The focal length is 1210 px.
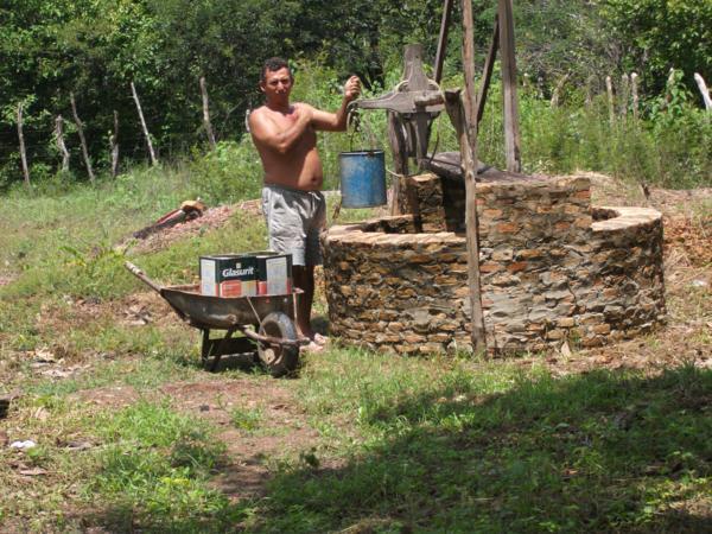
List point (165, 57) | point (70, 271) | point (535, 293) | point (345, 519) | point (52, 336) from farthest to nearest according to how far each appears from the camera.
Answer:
1. point (165, 57)
2. point (70, 271)
3. point (52, 336)
4. point (535, 293)
5. point (345, 519)

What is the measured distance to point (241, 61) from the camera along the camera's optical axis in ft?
79.9

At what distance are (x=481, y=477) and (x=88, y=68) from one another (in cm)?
2045

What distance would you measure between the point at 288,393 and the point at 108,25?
59.1 feet

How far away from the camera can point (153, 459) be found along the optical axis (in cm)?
646

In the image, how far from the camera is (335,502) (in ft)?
18.5

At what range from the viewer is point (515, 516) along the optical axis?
5.18 meters

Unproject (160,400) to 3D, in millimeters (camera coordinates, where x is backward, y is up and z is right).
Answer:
(-7902, -868, -1270)

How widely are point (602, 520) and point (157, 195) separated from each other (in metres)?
14.7

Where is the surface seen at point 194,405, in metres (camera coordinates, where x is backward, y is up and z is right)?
(-7.83, -0.89, -1.04)

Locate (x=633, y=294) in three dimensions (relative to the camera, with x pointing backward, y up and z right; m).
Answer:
(-8.70, -0.20, 1.98)

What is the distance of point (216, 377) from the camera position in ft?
28.4

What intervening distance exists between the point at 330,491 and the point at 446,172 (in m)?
4.53

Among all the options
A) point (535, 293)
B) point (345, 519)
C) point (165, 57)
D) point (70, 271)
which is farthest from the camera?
point (165, 57)

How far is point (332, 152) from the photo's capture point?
616 inches

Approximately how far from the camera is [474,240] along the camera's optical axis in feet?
27.5

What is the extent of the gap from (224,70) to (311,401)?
58.3 feet

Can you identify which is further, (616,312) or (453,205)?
(453,205)

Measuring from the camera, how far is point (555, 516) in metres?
5.08

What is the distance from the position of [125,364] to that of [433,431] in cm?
340

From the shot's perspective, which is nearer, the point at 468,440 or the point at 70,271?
the point at 468,440

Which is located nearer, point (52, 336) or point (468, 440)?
point (468, 440)

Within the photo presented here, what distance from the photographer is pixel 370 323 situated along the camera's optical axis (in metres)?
8.85
